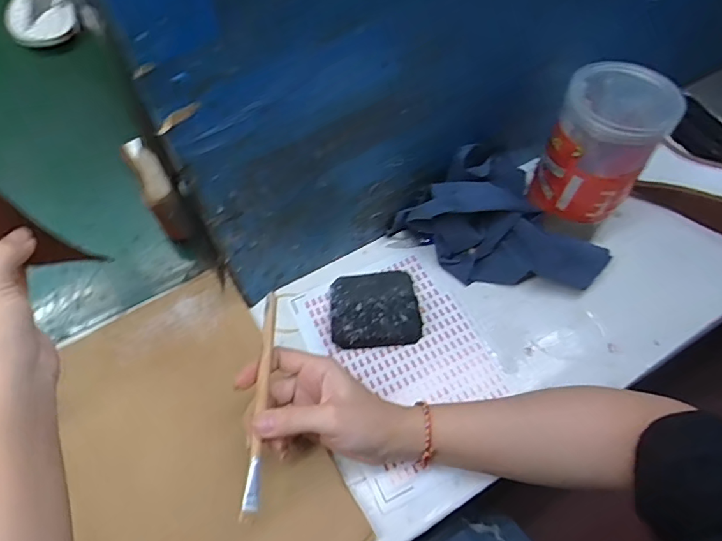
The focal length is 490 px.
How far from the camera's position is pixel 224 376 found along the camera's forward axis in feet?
1.422

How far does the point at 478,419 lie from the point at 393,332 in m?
0.104

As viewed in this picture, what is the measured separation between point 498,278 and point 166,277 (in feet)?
1.118

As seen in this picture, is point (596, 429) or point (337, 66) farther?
point (596, 429)

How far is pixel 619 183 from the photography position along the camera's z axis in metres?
0.415

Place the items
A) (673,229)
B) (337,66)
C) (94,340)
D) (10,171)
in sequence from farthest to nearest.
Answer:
1. (10,171)
2. (673,229)
3. (94,340)
4. (337,66)

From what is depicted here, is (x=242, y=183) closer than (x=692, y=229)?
Yes

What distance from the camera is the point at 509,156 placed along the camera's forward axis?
19.01 inches

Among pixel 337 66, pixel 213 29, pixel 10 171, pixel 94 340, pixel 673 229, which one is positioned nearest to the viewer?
pixel 213 29

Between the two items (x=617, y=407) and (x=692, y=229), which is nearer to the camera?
(x=617, y=407)

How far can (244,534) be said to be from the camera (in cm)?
37.8

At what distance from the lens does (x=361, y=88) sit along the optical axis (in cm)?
33.7

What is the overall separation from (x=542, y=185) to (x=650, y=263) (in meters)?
0.168

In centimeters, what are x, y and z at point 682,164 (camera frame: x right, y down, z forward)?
(34.5, -11.4, 52.9)

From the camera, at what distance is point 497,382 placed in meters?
0.443

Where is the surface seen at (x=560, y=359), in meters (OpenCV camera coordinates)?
(0.184, 0.082, 0.454)

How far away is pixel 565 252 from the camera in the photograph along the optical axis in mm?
467

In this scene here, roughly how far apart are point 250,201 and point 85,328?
24.9 cm

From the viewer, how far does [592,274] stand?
18.80 inches

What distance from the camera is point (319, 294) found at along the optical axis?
19.16 inches

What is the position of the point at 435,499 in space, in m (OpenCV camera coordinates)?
(0.059, 0.183, 0.393)

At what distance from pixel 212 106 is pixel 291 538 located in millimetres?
317

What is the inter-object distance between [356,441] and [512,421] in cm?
12.5
